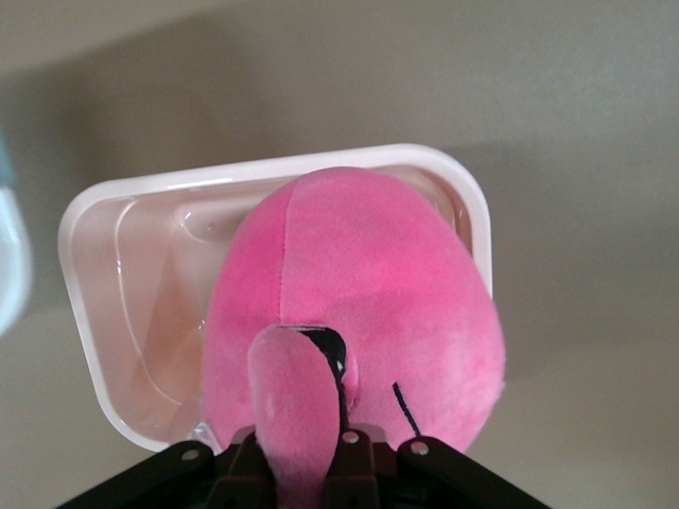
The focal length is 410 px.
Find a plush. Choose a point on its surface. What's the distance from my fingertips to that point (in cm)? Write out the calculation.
Where the fingertips would meet: at (314, 405), depth: about 16.4 cm
Plush: at (345, 251), depth: about 18.6 cm
Forward = object depth - fingertip depth = 18.6 - 16.4 = 2.2 cm
Right of the fingertips: about 1.2 cm
Down from the fingertips: about -6.2 cm
Distance = sqrt(forward^2 + right^2 + down^2) = sqrt(2.2^2 + 1.2^2 + (-6.2)^2) = 6.7 cm
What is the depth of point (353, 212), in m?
0.19
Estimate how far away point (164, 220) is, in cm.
43.1
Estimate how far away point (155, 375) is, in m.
0.40
